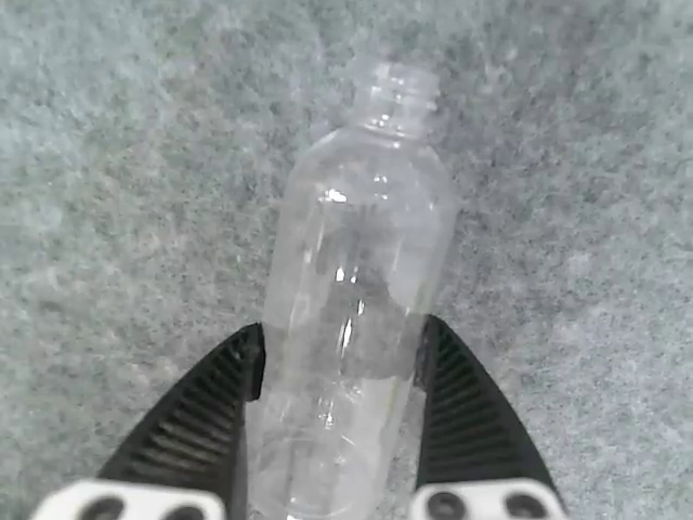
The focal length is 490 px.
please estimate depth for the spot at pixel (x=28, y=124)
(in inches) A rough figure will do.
5 inches.
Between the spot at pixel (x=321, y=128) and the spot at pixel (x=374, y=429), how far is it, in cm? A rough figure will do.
9 centimeters.
